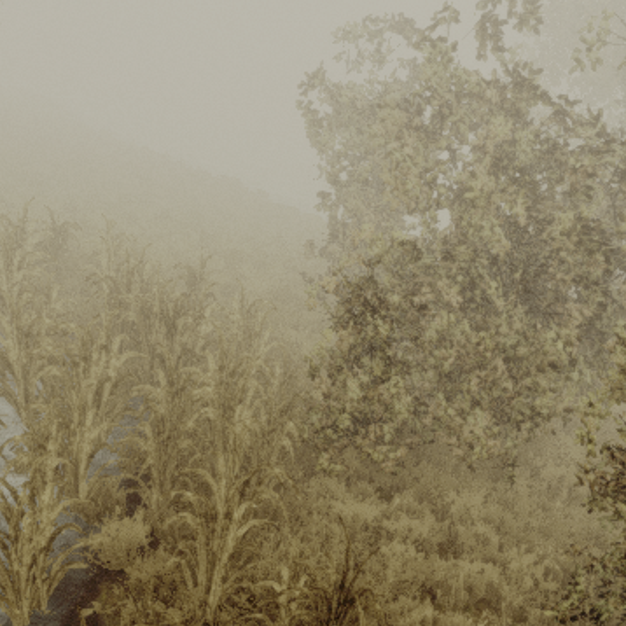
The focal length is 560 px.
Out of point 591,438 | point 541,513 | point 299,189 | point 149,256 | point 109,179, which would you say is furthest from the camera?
point 299,189

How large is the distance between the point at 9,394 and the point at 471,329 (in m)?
5.92

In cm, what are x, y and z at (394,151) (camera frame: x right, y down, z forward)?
(96, -188, 673)

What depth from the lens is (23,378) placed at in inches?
276

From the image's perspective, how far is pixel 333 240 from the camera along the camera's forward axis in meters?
12.5

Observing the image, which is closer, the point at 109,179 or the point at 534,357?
the point at 534,357

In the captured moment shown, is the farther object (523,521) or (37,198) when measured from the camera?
(37,198)

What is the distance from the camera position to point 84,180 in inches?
814

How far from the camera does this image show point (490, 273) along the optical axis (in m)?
6.89

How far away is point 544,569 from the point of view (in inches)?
243

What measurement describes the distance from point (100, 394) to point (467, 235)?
479 cm

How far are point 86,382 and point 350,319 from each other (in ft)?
9.95

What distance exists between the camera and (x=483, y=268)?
6801 millimetres

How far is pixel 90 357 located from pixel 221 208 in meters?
14.4

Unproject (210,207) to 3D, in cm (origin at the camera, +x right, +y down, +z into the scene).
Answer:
(-354, -361, 1982)

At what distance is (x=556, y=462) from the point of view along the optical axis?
325 inches

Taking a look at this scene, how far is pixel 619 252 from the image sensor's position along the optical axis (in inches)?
271

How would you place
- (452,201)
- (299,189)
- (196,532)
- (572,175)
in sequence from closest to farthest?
(196,532), (572,175), (452,201), (299,189)

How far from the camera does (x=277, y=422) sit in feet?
21.1

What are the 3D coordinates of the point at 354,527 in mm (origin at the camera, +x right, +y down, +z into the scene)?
(472, 2457, 6221)

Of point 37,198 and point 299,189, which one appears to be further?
point 299,189
